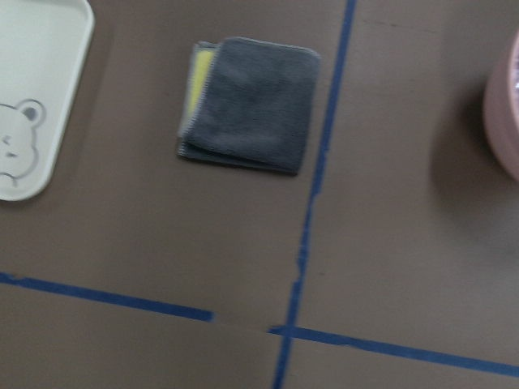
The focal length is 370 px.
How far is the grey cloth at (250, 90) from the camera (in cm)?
38.1
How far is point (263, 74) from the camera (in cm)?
37.3
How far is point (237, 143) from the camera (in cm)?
36.1
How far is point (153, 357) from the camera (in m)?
0.34
